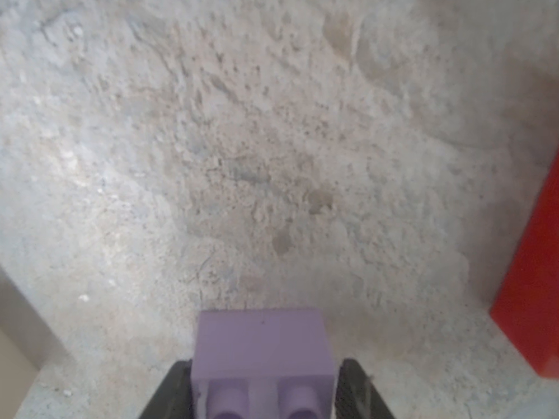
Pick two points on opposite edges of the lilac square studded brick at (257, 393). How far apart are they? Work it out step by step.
True span: about 3.1 cm
Edge pixels: (193, 393), (333, 393)
Span in the image = 333 - 193 = 140 px
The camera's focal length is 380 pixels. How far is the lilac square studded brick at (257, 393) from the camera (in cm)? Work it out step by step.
Distance = focal length * true span / span in the image = 380 * 3.1 / 140 = 8.4 cm
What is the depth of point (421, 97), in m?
0.08
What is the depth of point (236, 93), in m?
0.08
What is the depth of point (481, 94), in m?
0.08
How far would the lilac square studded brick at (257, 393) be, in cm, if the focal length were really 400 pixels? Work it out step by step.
Distance = focal length * true span / span in the image = 400 * 3.1 / 140 = 8.9 cm
